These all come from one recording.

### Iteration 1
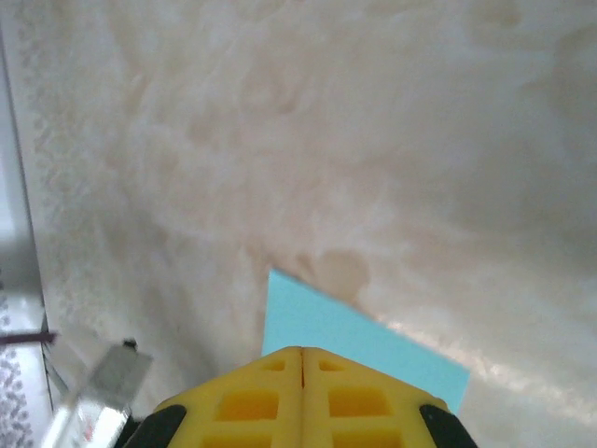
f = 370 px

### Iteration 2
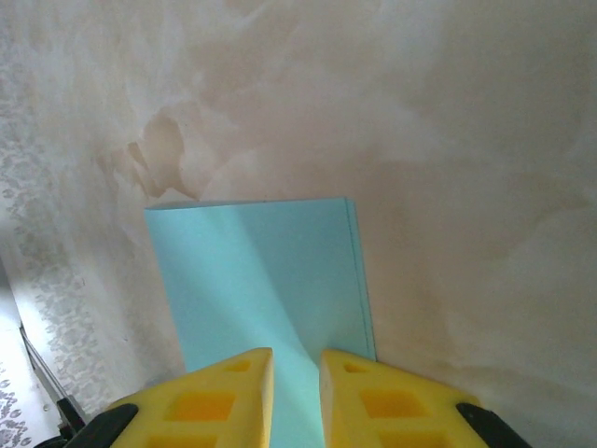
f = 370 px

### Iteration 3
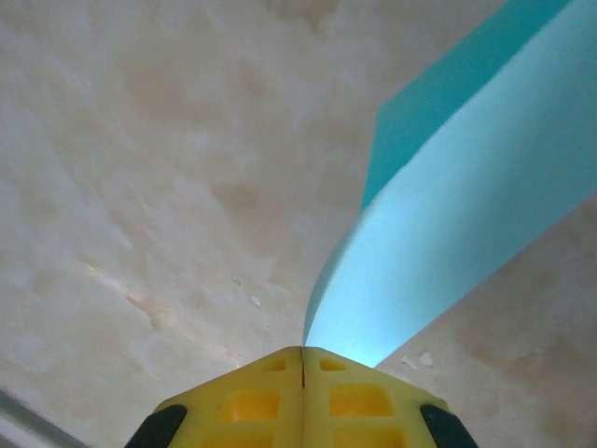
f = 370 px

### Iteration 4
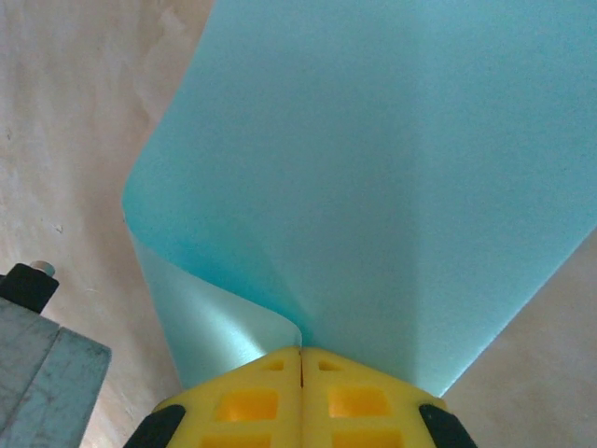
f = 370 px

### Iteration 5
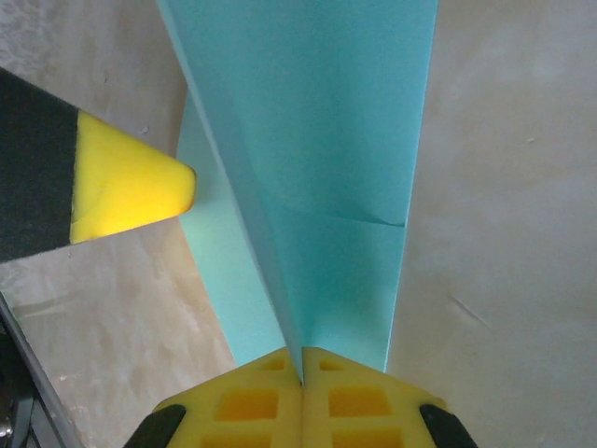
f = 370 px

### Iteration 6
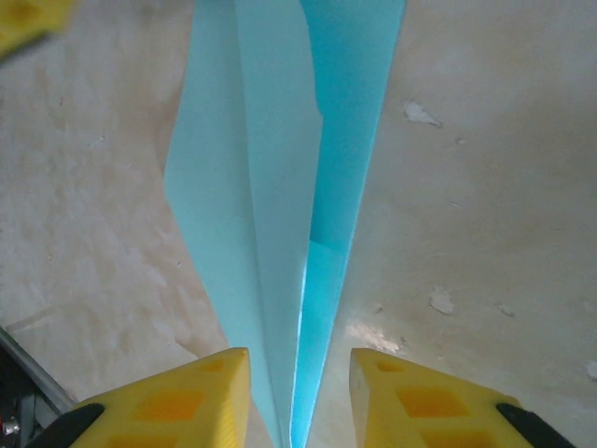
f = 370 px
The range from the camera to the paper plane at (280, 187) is 13.7cm.
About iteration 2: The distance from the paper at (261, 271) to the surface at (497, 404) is 6.1cm.
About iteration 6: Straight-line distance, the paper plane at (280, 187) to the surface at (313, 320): 5.0cm.
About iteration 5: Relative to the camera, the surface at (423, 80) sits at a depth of 8.8cm.
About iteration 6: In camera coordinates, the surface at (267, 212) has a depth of 14.1cm.
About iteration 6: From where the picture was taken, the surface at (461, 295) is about 10.3cm away.
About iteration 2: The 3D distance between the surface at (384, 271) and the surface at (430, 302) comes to 1.0cm.
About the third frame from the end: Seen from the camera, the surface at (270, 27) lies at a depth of 8.8cm.
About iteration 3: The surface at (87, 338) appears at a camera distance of 20.7cm.
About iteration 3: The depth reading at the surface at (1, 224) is 20.6cm.
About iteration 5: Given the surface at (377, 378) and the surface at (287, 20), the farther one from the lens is the surface at (287, 20).
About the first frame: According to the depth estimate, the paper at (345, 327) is 16.2cm from the camera.
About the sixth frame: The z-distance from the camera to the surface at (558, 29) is 8.6cm.
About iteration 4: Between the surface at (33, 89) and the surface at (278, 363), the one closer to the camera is the surface at (278, 363).
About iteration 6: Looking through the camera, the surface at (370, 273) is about 11.8cm away.
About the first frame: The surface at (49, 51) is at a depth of 34.7cm.
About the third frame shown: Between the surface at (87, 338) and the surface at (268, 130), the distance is 15.6cm.
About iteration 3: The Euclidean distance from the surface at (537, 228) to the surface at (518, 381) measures 8.7cm.
